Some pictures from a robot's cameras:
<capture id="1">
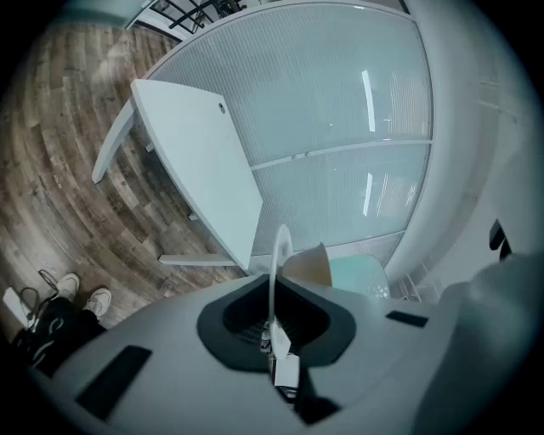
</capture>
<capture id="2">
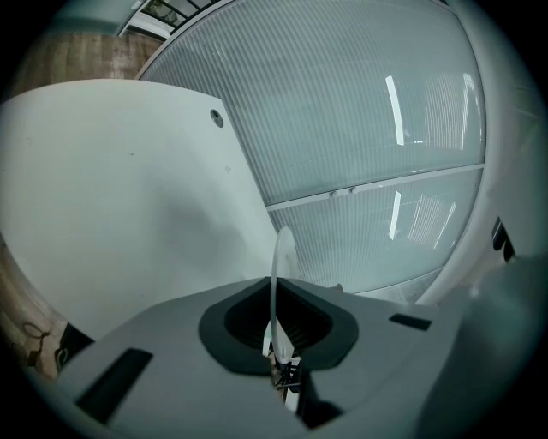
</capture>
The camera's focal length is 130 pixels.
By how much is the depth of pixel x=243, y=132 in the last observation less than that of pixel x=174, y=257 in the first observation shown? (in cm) 20.4 centimetres
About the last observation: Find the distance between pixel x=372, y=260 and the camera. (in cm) 80.9 centimetres
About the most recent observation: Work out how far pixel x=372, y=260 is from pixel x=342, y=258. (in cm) 24.5 centimetres
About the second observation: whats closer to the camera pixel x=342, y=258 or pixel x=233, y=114 pixel x=233, y=114
